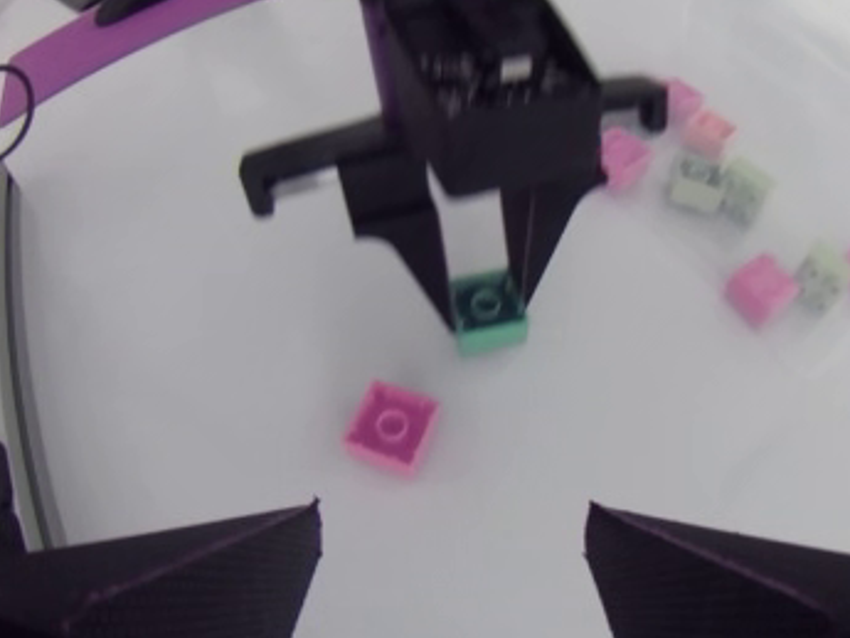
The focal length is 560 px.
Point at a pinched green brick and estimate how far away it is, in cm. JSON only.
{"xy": [486, 301], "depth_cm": 25.2}
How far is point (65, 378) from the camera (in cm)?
26.3
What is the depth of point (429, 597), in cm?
21.8
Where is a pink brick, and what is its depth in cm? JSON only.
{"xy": [392, 424], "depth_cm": 23.8}
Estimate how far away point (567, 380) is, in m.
0.268
